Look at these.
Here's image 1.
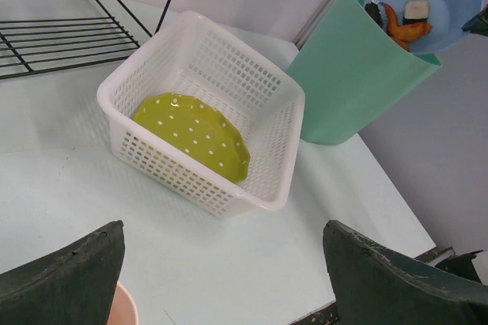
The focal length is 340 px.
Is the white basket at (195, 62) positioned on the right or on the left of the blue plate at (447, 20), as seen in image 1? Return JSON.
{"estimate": "left"}

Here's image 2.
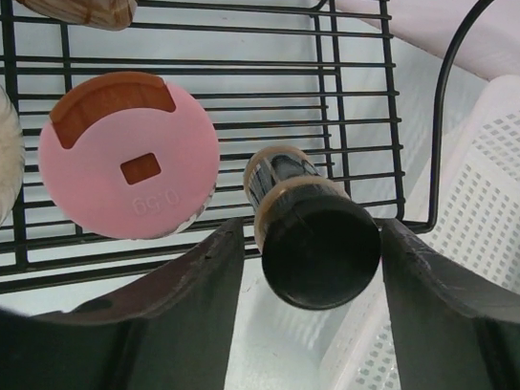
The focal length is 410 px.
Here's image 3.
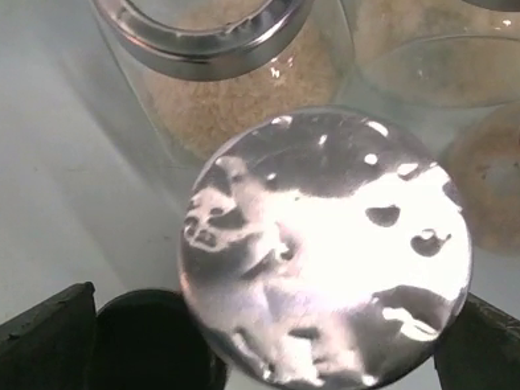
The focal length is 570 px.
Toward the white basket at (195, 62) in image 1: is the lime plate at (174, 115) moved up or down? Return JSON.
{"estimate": "up"}

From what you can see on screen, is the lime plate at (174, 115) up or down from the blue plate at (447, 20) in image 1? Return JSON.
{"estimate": "down"}

